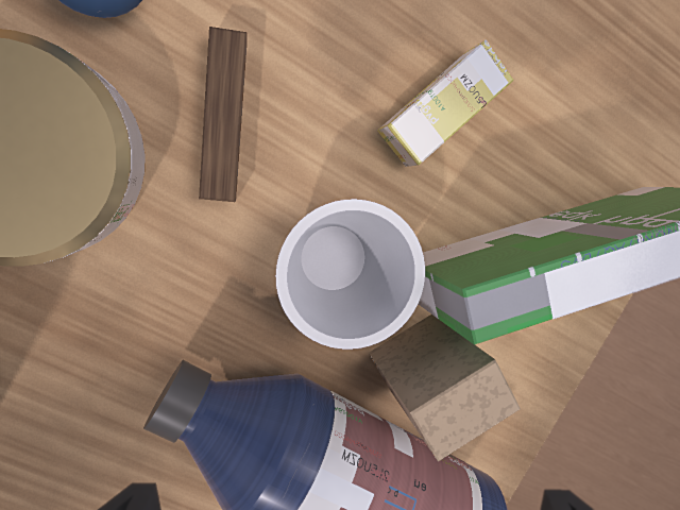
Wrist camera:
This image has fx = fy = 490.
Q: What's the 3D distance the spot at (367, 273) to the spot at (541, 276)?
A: 8.1 cm.
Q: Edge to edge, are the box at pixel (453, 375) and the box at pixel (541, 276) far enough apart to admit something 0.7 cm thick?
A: Yes.
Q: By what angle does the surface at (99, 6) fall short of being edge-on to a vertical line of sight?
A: 14 deg.
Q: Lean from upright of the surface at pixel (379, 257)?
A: 14 deg.
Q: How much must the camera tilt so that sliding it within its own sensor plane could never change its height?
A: 13 deg.
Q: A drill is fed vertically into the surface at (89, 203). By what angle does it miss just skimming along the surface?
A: 90 deg.
